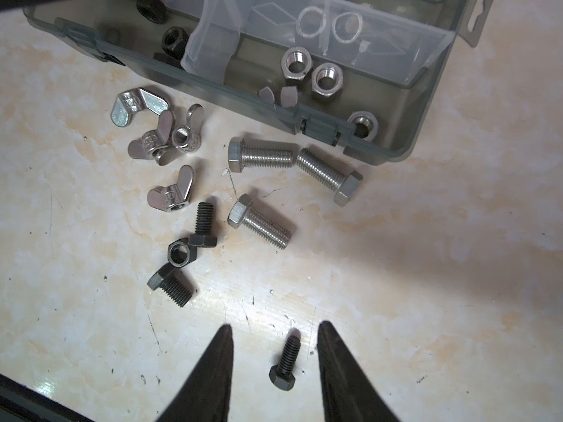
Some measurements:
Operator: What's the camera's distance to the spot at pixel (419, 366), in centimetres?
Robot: approximately 18.4 cm
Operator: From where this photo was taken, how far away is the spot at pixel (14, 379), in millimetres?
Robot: approximately 228 mm
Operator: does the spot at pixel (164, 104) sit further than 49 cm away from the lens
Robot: no
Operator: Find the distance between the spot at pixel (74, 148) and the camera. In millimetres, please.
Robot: approximately 225 mm
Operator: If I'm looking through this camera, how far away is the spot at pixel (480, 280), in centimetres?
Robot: approximately 18.1 cm
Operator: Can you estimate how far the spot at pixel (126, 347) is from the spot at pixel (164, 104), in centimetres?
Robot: approximately 20.6 cm
